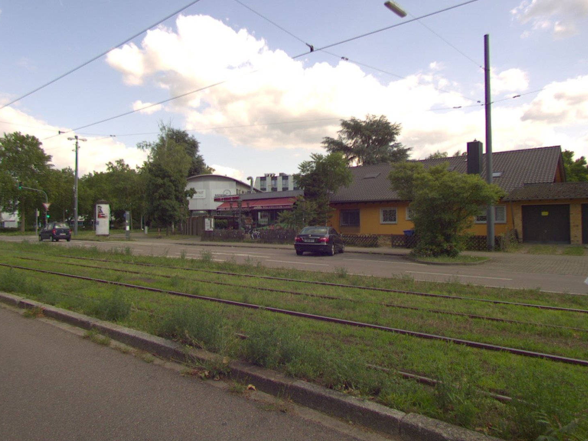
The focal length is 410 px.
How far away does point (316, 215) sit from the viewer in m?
32.6

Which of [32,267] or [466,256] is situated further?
[466,256]

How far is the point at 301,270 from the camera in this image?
13253mm

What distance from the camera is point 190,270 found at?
41.1 feet

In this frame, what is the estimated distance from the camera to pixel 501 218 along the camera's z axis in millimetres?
28876

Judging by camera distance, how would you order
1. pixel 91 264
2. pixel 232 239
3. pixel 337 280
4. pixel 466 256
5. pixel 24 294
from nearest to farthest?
pixel 24 294 < pixel 337 280 < pixel 91 264 < pixel 466 256 < pixel 232 239

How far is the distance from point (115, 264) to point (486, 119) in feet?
63.3

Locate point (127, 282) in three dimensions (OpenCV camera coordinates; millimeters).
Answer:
(-4177, 1508, 10004)

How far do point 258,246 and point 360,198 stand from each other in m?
10.1

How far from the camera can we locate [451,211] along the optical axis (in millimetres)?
17794

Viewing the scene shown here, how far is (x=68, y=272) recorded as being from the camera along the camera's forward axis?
40.8 ft

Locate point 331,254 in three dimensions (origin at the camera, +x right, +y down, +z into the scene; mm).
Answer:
(1778, 1607, 19791)

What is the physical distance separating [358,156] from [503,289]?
5296 centimetres

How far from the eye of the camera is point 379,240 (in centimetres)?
2799

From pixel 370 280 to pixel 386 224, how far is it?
955 inches

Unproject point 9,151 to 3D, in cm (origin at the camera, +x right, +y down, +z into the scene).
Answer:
(-5138, -1207, 7039)

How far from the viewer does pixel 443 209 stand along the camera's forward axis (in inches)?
707

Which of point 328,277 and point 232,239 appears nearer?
point 328,277

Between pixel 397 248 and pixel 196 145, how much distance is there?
56731 mm

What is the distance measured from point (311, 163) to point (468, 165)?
43.9 feet

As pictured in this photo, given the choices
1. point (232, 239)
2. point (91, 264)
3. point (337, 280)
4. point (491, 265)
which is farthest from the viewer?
point (232, 239)

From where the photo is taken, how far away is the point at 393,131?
61472mm

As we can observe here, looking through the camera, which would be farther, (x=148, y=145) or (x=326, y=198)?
(x=148, y=145)
